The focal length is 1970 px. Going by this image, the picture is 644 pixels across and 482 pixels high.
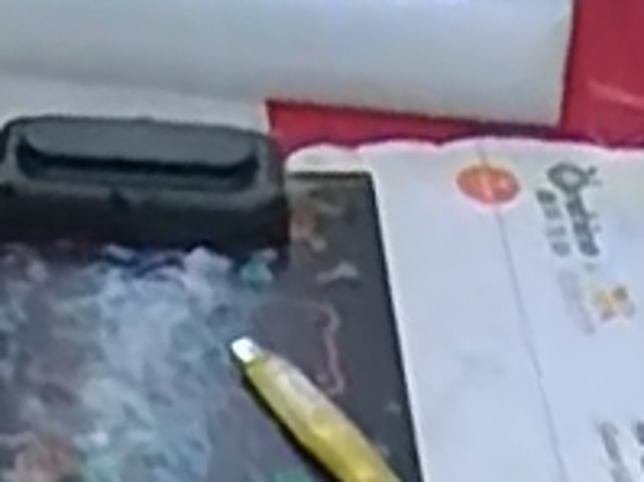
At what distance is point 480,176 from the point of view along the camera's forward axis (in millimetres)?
743

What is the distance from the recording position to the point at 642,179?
0.74 meters

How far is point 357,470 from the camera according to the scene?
0.60m

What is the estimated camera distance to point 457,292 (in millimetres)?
689

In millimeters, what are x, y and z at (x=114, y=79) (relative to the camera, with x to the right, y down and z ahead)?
(-83, -65, 780)

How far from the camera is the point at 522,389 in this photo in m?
0.65

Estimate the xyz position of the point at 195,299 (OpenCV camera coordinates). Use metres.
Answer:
(-0.043, 0.020, 0.677)

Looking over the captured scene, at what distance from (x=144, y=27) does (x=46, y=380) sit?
190mm

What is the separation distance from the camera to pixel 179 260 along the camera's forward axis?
68.6 centimetres

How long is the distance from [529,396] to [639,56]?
209 millimetres

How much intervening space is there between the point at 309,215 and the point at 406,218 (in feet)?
0.12

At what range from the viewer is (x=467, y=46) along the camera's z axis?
0.78 meters

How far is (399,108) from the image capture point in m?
0.78

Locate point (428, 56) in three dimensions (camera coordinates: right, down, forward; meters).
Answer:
(0.042, -0.073, 0.777)

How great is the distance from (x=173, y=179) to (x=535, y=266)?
0.13 metres

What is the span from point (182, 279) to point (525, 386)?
0.12 metres

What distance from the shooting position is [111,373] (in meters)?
0.65
